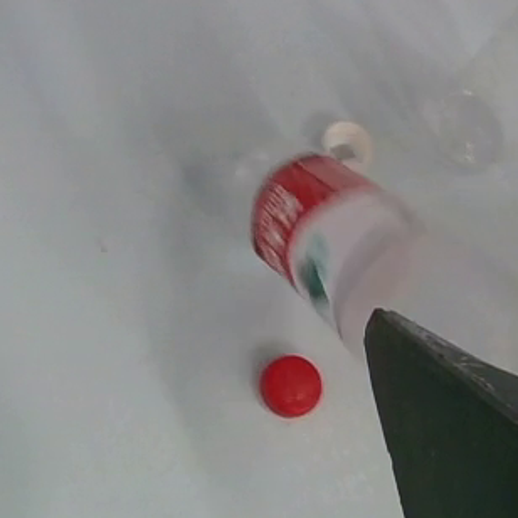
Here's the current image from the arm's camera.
Question: What's the minimum gripper opening that fits around the red cap? (in centimetres) Round it. Digits only.
Answer: 3

Question: depth of the red cap
(in centimetres) Round it. Digits only.
Answer: 34

